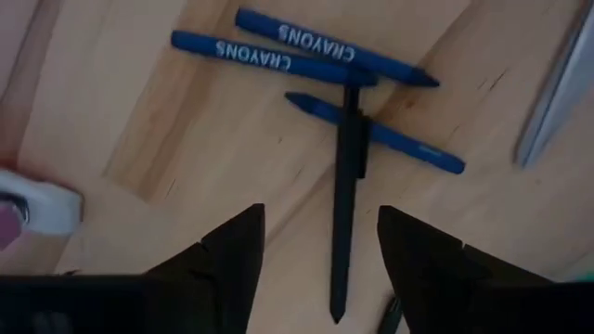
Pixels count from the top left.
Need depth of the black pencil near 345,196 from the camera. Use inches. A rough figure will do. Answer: Somewhere near 6in.
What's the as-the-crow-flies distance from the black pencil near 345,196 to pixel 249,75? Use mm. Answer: approx 73mm
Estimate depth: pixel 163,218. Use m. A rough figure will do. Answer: Roughly 0.17m from the viewpoint.
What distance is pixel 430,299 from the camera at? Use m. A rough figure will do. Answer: 0.07m, roughly.
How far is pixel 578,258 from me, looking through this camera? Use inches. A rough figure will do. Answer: Roughly 6in.
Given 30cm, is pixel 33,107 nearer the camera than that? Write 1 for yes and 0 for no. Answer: 1
